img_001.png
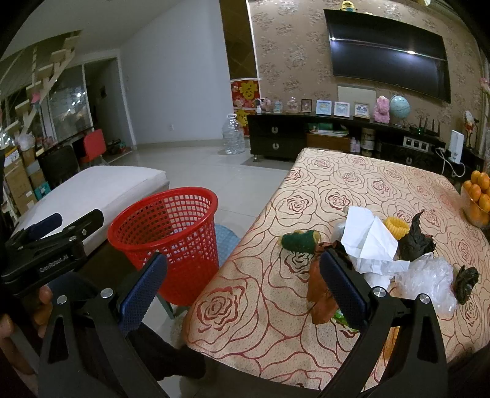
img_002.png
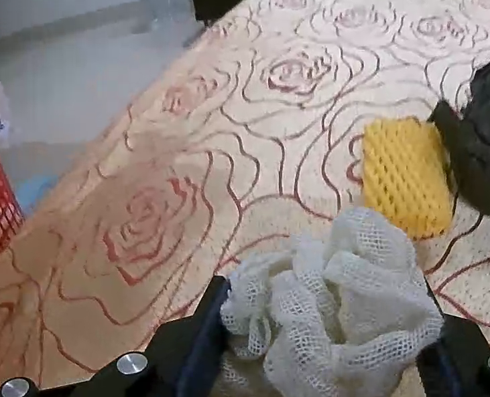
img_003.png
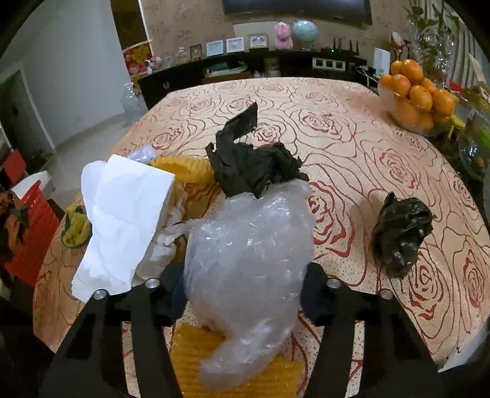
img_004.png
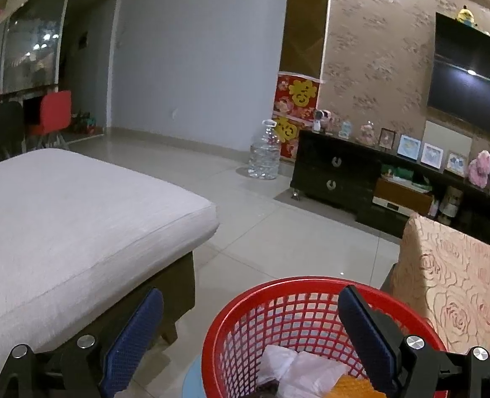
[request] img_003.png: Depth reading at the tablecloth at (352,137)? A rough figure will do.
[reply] 23 centimeters from the camera.
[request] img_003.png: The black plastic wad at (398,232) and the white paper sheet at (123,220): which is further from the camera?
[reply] The white paper sheet sits farther back.
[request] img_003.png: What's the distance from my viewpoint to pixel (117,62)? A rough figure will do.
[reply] 123 centimeters.
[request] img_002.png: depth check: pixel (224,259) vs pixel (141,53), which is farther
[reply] That would be pixel (141,53).
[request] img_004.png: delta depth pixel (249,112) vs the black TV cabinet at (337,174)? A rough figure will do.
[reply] I'd say 67 centimeters.
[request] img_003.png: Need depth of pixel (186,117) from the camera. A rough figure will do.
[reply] About 34 centimeters from the camera.
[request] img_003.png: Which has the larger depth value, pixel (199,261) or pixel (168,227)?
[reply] My answer is pixel (168,227).
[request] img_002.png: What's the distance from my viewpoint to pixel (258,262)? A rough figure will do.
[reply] About 11 centimeters.
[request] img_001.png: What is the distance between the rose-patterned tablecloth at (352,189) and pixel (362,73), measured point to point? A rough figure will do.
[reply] Straight line: 142 centimeters.
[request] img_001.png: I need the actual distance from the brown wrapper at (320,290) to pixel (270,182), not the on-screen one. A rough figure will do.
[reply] I get 118 centimeters.
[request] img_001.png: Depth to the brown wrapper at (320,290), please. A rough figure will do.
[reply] Around 19 centimeters.
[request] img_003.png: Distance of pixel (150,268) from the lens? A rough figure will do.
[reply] Roughly 12 centimeters from the viewpoint.
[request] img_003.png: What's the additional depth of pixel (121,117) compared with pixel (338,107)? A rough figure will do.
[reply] Around 145 centimeters deeper.
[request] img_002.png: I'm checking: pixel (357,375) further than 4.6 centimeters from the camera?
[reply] Yes
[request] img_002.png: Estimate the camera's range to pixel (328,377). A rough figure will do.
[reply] The camera is 8 centimeters from pixel (328,377).
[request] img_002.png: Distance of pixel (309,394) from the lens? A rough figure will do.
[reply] It's roughly 8 centimeters from the lens.
